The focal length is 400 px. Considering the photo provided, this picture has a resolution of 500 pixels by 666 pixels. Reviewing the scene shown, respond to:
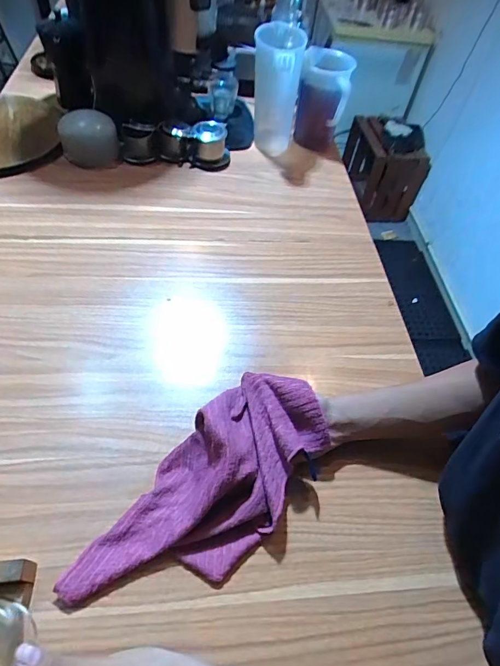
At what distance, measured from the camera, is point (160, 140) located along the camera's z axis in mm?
832

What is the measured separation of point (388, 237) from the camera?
2473mm

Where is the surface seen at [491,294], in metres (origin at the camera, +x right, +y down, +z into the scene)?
(1.234, -0.194, 2.044)

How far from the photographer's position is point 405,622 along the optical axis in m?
0.408

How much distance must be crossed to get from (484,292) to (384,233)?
699 mm

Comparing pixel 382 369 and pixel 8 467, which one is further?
pixel 382 369

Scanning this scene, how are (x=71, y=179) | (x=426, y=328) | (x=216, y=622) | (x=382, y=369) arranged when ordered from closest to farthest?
(x=216, y=622), (x=382, y=369), (x=71, y=179), (x=426, y=328)

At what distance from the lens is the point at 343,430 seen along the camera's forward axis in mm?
486

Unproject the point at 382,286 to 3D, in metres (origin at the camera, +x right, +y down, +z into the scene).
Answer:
(0.229, -0.080, 0.689)

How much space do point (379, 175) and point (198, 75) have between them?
1.656 metres

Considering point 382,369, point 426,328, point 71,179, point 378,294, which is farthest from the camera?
point 426,328

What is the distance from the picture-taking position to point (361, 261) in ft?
2.384

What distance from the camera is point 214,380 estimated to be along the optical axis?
0.556m

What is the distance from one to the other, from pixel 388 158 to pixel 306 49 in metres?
1.591

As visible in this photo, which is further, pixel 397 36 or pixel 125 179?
pixel 397 36

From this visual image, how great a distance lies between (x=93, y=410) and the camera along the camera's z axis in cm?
51.4

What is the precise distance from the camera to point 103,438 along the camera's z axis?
0.493 metres

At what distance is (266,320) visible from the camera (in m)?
0.630

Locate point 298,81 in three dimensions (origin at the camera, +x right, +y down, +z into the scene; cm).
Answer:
(9.9, -51.5, 81.8)

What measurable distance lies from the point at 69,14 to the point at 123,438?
96.7 centimetres

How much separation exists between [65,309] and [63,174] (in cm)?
36.6

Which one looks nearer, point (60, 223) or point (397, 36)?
point (60, 223)

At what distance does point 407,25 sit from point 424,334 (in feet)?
5.345
